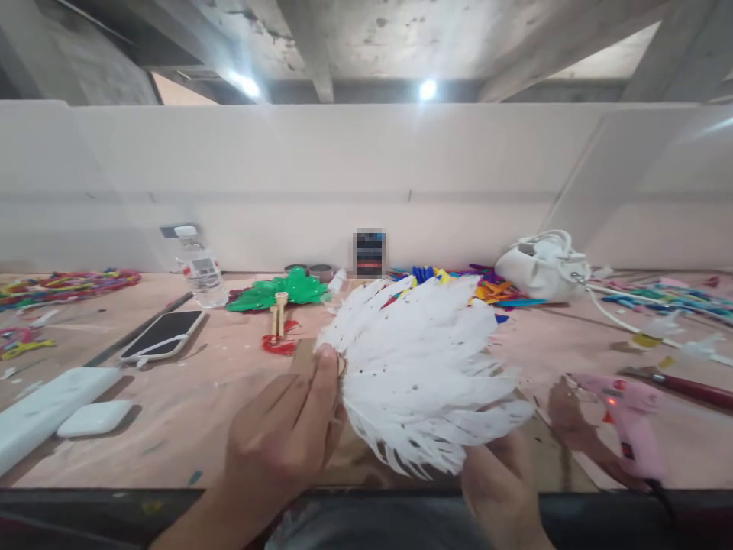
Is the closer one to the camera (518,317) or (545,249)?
(518,317)

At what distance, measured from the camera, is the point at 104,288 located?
579mm

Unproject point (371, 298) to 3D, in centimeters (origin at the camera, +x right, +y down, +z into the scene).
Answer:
(0.4, 3.1, 23.9)

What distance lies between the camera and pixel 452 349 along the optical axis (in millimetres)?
154

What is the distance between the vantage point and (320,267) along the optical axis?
2.195 ft

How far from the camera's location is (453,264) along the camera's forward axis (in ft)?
2.446

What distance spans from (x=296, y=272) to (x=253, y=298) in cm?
14.9

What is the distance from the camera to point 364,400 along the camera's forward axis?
0.170m

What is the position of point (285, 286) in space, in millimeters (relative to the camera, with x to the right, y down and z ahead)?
(-194, 36, 574)

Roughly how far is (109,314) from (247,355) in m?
0.381

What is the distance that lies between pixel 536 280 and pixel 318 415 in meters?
0.589

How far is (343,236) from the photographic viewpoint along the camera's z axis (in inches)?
32.31

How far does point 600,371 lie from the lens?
1.244 feet

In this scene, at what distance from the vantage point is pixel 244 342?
1.371 ft

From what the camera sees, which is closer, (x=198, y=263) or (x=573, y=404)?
(x=573, y=404)

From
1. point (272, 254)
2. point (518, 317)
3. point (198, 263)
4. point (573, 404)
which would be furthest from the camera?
point (272, 254)

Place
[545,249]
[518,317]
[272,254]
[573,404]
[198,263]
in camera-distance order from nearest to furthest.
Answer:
[573,404], [198,263], [518,317], [545,249], [272,254]

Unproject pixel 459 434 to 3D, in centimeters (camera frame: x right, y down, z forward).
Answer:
(5.1, 11.8, 13.6)

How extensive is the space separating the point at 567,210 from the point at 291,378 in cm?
79.6

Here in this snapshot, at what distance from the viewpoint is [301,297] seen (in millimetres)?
540

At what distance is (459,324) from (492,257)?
2.320ft

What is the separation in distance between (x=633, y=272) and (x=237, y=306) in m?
1.147
